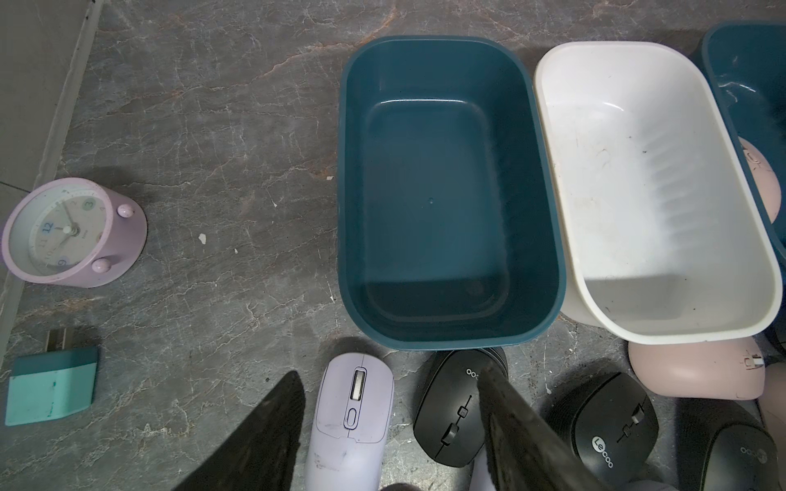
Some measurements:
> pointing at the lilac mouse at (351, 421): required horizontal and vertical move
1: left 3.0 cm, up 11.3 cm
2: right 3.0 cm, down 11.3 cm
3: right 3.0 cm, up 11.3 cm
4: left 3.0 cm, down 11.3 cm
4: left 3.0 cm, down 11.3 cm
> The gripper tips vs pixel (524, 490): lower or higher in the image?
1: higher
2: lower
1: higher
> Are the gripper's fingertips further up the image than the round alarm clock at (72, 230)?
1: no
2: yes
1: no
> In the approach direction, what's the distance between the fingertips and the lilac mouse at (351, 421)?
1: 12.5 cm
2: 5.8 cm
2: 5.8 cm
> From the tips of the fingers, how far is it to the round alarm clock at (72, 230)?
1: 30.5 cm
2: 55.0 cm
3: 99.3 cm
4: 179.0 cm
1: 30.5 cm
